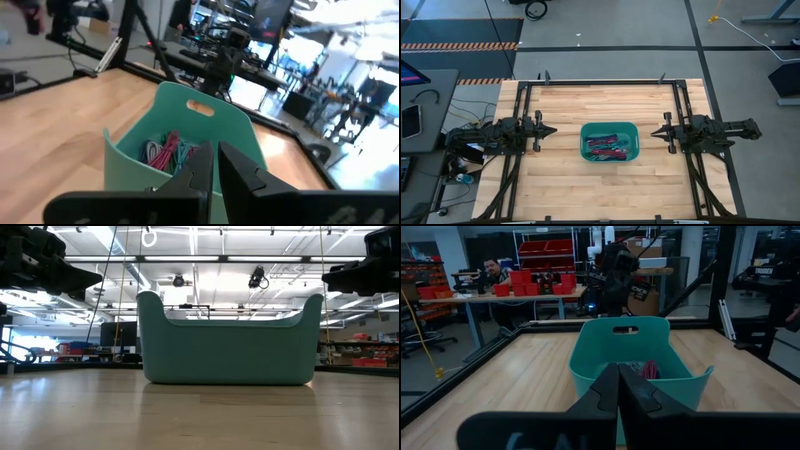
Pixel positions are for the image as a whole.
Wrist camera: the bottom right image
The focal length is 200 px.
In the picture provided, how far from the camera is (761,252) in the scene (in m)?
4.632

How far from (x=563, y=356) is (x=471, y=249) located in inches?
212.38

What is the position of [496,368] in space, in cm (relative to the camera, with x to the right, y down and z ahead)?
(-27.6, 7.6, 52.4)

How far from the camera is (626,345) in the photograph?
0.458 m

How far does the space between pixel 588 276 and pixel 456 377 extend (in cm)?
40.9

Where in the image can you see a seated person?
[496, 273]

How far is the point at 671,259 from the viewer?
2923 millimetres

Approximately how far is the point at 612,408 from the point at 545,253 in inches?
198.43

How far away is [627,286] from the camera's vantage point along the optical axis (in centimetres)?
54.2

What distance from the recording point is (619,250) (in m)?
0.592

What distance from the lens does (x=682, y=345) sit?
0.611 metres

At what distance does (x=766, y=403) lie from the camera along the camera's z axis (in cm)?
35.8

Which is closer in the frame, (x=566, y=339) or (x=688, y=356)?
(x=688, y=356)

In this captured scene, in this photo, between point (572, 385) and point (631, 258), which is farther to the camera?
point (631, 258)

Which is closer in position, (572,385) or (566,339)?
(572,385)

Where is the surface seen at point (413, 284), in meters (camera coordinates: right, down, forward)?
(-2.489, -0.728, 2.637)

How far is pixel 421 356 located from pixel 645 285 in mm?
3458

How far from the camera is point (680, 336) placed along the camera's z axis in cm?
68.0
